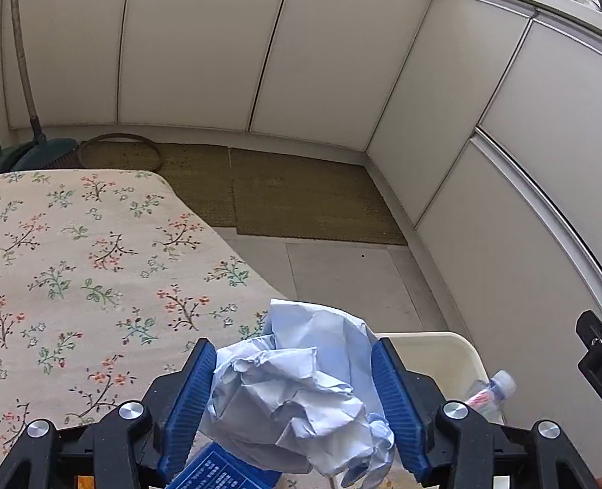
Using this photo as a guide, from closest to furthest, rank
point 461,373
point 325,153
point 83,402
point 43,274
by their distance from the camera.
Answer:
point 83,402 < point 43,274 < point 461,373 < point 325,153

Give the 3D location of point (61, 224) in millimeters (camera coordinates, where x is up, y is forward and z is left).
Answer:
(28, 330, 289)

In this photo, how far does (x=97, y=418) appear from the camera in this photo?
0.703ft

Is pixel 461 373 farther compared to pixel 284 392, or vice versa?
pixel 461 373

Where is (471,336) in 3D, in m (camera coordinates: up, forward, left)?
(-0.195, 0.643, -0.374)

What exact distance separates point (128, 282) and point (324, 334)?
0.276m

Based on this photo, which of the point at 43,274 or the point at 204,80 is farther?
the point at 204,80

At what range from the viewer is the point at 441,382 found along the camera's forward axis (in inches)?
16.18

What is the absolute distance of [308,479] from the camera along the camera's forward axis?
23.0 cm

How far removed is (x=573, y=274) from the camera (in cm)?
42.3

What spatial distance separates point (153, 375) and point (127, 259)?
0.464ft

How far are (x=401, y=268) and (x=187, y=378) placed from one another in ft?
2.807

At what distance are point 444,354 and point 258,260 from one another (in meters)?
0.475

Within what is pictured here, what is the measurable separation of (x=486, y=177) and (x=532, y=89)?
224 millimetres

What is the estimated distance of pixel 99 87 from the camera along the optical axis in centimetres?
75.3

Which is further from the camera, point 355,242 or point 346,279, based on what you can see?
point 355,242

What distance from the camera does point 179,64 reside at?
0.781m

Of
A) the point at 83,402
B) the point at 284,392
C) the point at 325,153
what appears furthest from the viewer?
the point at 325,153

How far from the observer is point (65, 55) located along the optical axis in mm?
643

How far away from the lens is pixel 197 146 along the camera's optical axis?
1.005 meters

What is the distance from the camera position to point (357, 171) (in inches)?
46.63

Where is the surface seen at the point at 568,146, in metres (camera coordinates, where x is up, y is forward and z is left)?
(0.181, 0.431, -0.470)

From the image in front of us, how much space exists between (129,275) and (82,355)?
10.4 cm
